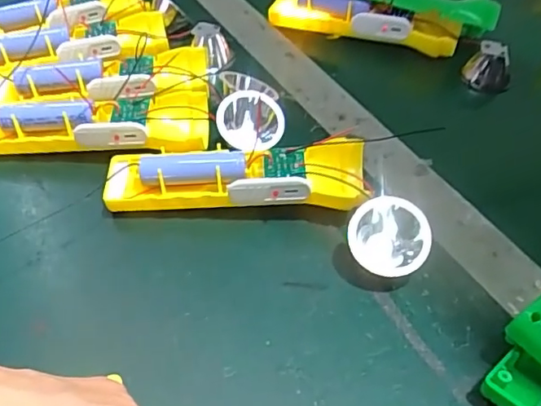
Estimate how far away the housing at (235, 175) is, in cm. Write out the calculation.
Endpoints: (105, 178), (363, 175)
Physical span: about 16.5 cm
Span in the image = sqrt((363 - 105)^2 + (178 - 175)^2) = 258 px
Focal length: about 540 px
Depth = focal length * physical span / span in the image = 540 * 16.5 / 258 = 34.5 cm
